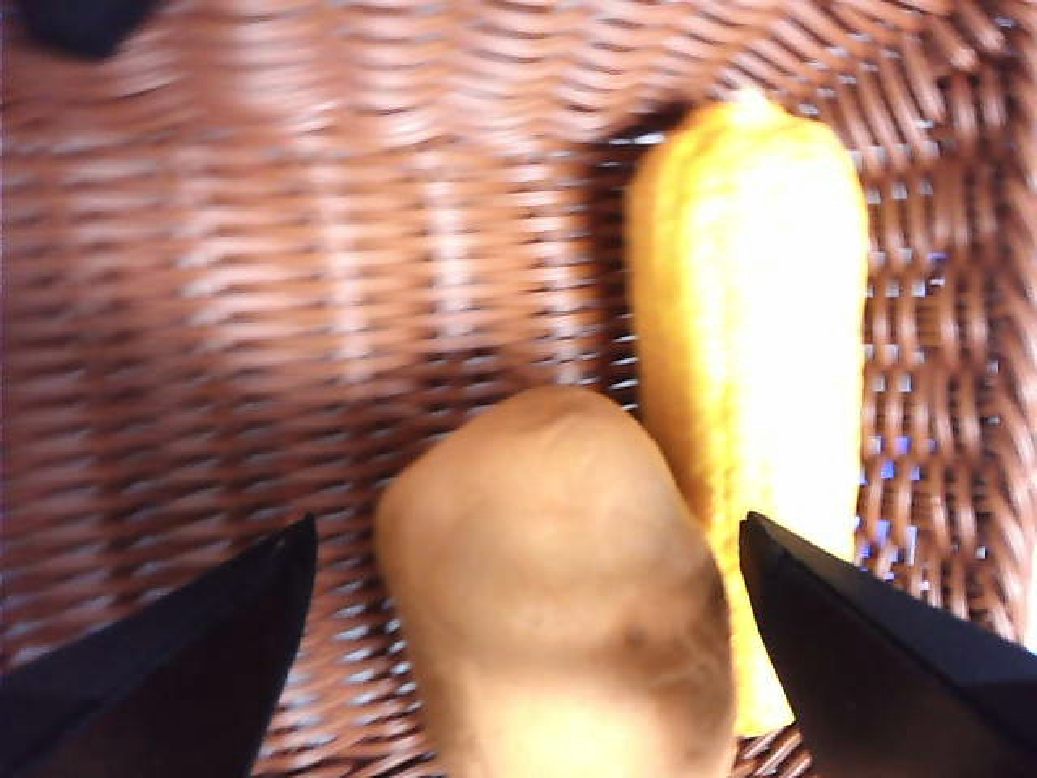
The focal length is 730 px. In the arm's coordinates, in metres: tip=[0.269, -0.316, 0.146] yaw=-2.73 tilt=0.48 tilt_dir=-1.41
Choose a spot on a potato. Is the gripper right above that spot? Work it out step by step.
Potato: pixel (551, 585)
Spot straight below the gripper: (530, 539)
Error right in the picture ≈ 0.002 m
Error up in the picture ≈ -0.006 m
Picture right, in the arm's axes = (cos(yaw), sin(yaw)) = (cos(-2.73), sin(-2.73)) = (-0.916, -0.400)
Picture up, in the arm's axes = (-sin(yaw), cos(yaw)) = (0.400, -0.916)
Move = error right * picture right + error up * picture up = 0.002 * (-0.916, -0.400) + (-0.006) * (0.400, -0.916) = (-0.004, 0.005) m
New position = tip + move = (0.269, -0.316) + (-0.004, 0.005) = (0.265, -0.311) m
Distance to move = sqrt((-0.004)^2 + 0.005^2) = 0.006 m
Lined up (within 0.02 m)? 0.006 < 0.02, so yes
